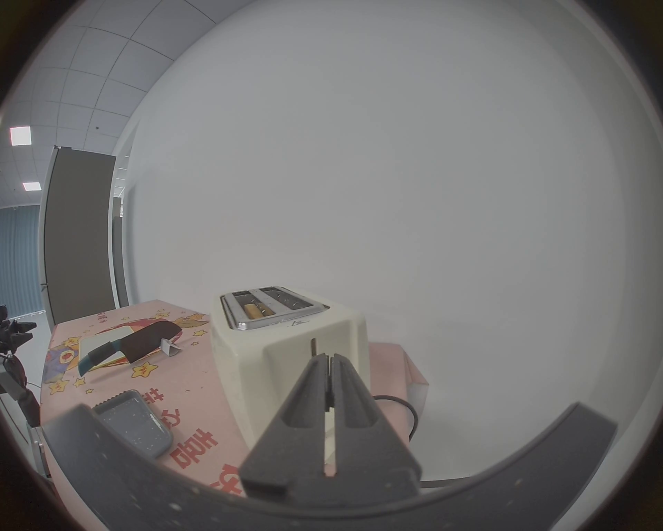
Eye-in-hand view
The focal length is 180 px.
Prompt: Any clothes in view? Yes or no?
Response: no

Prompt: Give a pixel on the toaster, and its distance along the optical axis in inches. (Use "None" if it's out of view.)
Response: column 277, row 352, 4 in

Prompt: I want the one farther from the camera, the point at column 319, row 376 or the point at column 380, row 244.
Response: point at column 380, row 244

